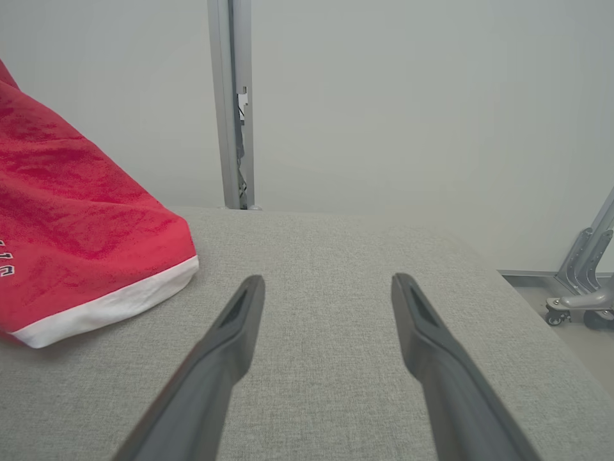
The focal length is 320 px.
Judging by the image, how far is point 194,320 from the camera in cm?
25.1

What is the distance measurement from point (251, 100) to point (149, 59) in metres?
0.20

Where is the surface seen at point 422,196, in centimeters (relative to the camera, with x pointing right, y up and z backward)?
(29.2, 8.6, -78.9)

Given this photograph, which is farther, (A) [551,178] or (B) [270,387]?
(A) [551,178]

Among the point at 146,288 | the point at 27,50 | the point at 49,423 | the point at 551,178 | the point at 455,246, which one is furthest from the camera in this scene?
the point at 551,178

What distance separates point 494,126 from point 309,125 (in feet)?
1.40

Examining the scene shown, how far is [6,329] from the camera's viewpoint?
202 millimetres

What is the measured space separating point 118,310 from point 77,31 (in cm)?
60.1

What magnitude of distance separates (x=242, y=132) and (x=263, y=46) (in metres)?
0.18

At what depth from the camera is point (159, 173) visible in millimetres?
714

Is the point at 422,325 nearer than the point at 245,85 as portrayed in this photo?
Yes

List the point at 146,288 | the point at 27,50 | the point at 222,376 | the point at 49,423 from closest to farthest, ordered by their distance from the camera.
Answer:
the point at 222,376 → the point at 49,423 → the point at 146,288 → the point at 27,50

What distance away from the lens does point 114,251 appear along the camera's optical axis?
0.906 ft

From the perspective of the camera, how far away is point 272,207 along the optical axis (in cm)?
79.0

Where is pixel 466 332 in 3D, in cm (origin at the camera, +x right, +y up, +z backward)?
(13.9, -8.9, -26.8)

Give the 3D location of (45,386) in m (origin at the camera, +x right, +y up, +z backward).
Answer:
(-0.162, -0.097, -0.196)

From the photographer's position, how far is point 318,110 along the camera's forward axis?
0.68 metres

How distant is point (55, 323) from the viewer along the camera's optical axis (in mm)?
215

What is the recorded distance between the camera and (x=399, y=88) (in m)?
0.66

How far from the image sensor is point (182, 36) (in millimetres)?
590

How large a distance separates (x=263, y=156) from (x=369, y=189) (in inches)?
10.51

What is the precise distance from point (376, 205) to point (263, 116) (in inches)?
13.63

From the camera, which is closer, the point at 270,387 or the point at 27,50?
the point at 270,387
